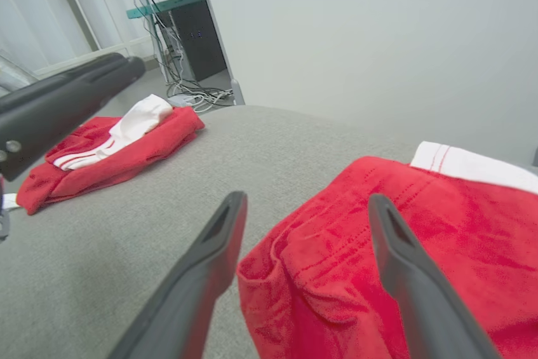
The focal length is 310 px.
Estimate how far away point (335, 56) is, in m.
0.717
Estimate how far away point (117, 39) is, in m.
2.360
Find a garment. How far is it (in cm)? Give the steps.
Pixel: (150, 110)
Endpoints: (67, 170), (166, 101)
Size in pixels = sqrt((166 - 67)**2 + (170 - 101)**2) = 121 px
True size ~ 14.1 cm
Depth = focal length * true size / size in pixels = 310 * 14.1 / 121 = 36.1 cm
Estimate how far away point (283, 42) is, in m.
0.817
